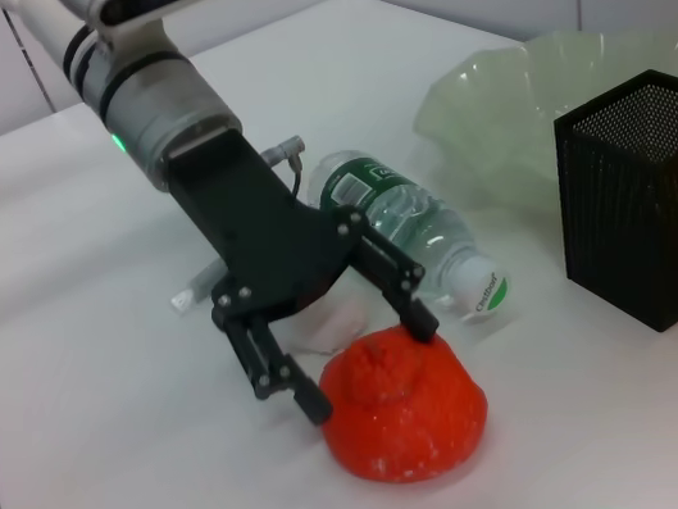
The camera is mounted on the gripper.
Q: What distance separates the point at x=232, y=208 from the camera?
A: That's 37.8 centimeters.
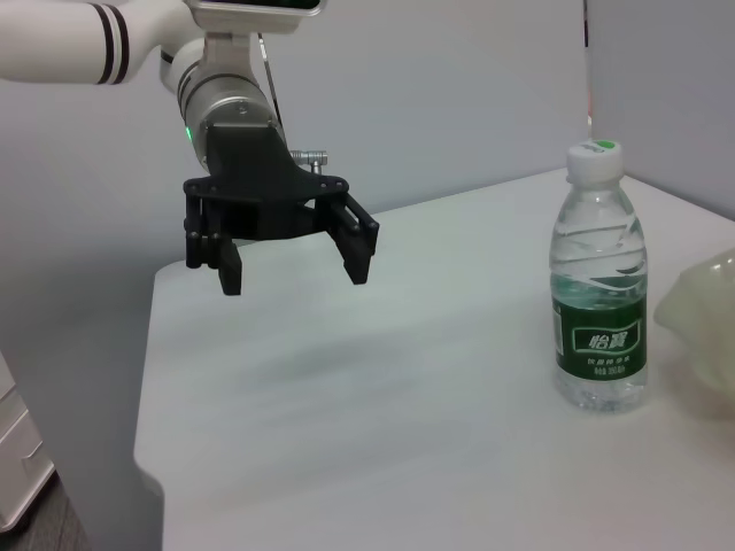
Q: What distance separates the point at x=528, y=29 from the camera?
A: That's 87.7 centimeters.
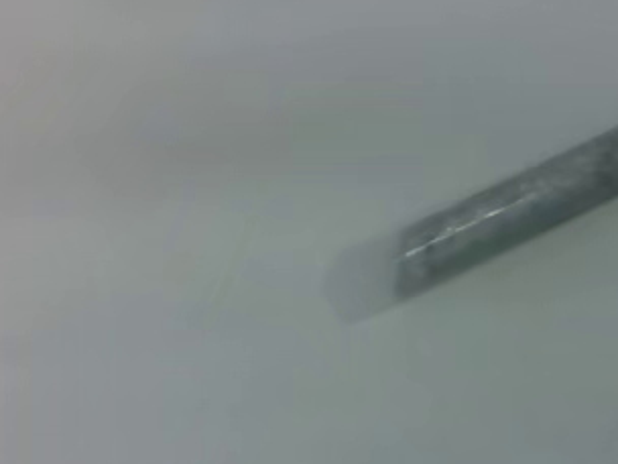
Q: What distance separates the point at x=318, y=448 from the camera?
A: That's 27.9 centimeters.
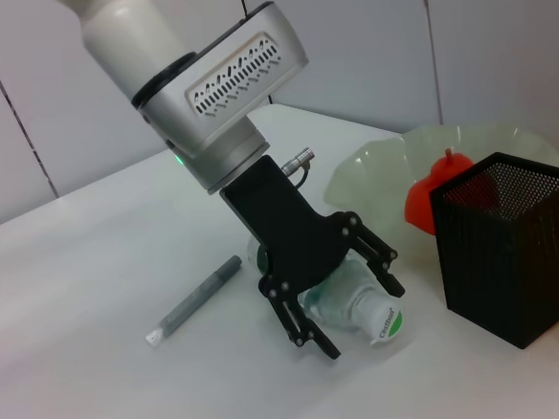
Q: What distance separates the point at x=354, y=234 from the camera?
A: That's 42.0 centimeters.
